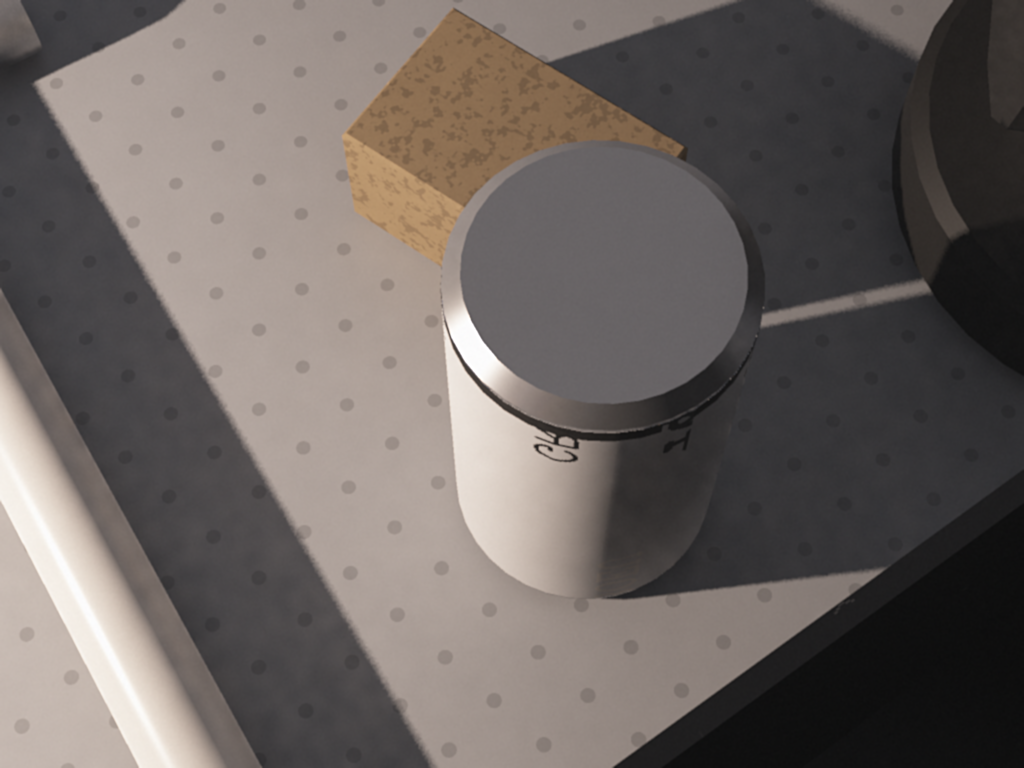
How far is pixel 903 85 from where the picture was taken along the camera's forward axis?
20.69 inches

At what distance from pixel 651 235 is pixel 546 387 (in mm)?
40

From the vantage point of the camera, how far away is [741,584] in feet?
1.528

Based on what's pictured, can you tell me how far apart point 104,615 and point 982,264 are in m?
0.237

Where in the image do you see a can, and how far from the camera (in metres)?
(595,360), 0.357 metres

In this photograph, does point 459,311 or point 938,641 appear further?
point 938,641

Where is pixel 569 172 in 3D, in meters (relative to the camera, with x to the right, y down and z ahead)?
(0.012, -0.044, 0.374)

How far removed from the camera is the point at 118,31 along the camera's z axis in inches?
21.00

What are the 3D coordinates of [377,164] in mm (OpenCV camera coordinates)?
(-35, -57, 472)

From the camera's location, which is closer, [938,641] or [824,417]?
[938,641]

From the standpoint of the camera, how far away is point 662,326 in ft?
1.181

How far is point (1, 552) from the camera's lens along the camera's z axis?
0.469 meters

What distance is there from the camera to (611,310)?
1.186 ft

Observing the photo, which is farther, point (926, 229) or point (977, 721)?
point (926, 229)

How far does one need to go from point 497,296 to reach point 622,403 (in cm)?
3.4

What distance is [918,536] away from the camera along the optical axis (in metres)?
0.471

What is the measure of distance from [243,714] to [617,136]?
0.575ft

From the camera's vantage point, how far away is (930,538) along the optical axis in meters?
0.292
